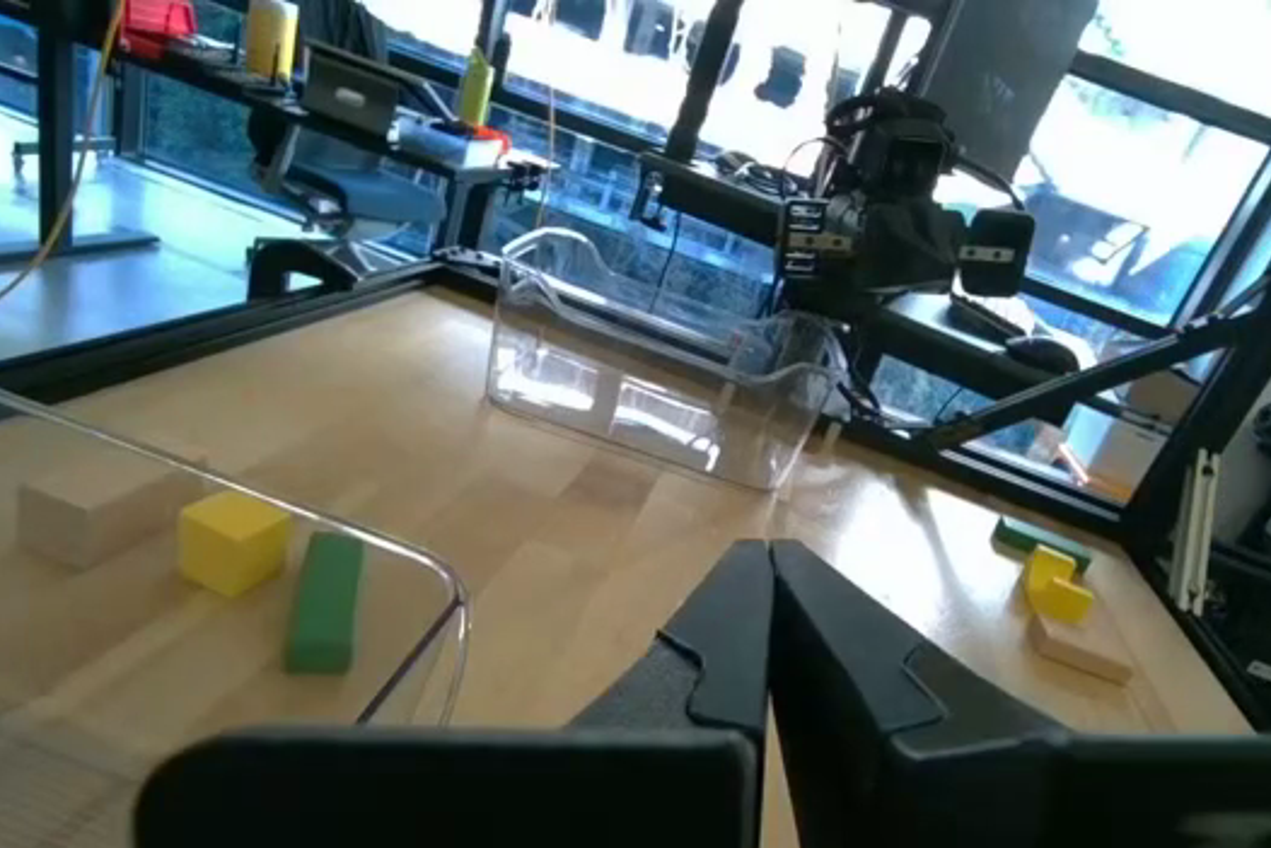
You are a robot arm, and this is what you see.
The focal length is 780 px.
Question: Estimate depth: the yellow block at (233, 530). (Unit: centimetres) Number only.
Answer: 32.9

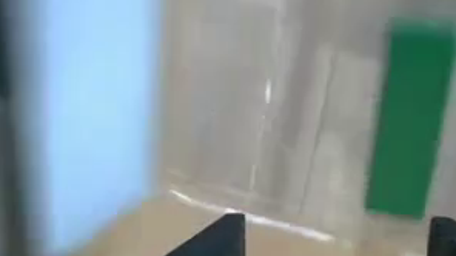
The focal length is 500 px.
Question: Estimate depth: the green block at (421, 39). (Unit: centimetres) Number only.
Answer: 19.1

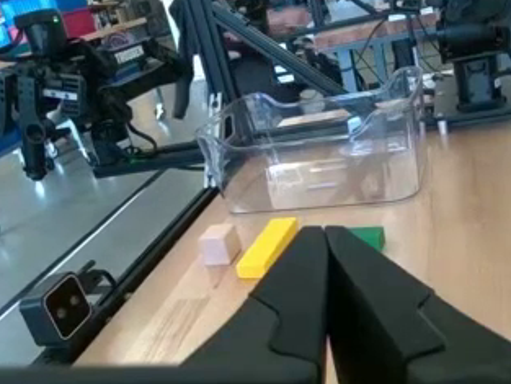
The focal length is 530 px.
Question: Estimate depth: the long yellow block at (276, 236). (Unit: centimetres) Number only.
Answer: 50.4

